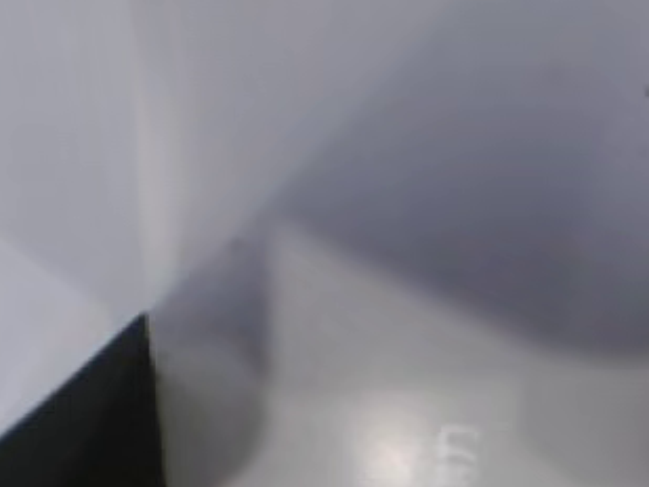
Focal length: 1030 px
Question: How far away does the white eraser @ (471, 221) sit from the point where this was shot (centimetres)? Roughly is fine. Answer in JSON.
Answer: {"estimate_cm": 10}

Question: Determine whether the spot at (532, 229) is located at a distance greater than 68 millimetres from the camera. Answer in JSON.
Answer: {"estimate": true}

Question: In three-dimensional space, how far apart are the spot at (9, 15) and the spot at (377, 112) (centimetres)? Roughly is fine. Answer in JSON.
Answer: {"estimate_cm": 6}

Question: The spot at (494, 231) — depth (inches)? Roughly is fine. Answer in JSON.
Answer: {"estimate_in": 4}

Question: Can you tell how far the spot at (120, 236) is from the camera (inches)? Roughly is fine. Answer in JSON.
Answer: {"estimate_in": 5}

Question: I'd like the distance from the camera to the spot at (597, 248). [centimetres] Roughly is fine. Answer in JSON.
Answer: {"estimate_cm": 9}

